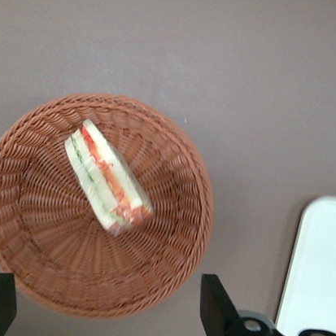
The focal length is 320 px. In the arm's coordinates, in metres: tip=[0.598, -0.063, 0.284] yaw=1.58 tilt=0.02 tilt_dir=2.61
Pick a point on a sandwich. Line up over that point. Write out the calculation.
Sandwich: at (107, 185)
Spot straight below the gripper: (119, 207)
Gap right in the image ≈ -0.012 m
Gap up in the image ≈ 0.019 m
Image right, in the arm's axes = (cos(yaw), sin(yaw)) = (cos(1.58), sin(1.58)) = (-0.009, 1.000)
Image up, in the arm's axes = (-sin(yaw), cos(yaw)) = (-1.000, -0.009)
Move = gap right × image right + gap up × image up = -0.012 × (-0.009, 1.000) + 0.019 × (-1.000, -0.009) = (-0.019, -0.012) m
New position = tip + move = (0.598, -0.063) + (-0.019, -0.012) = (0.579, -0.075) m
Distance to move = √((-0.019)² + (-0.012)²) = 0.022 m
Lined up before moving (within 0.02 m)? 0.022 ≥ 0.02, so no
